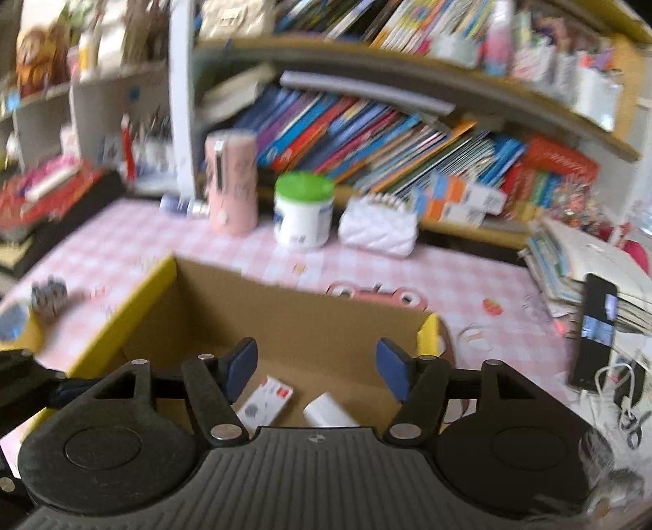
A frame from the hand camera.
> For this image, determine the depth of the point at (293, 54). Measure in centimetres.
45.4 cm
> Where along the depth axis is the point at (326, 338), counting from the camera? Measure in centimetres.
27.4 cm
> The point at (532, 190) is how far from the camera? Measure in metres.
0.539 m
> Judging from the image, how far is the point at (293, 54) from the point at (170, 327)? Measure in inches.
19.5 in
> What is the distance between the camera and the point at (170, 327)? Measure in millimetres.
275 mm
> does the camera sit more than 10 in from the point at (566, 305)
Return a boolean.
True
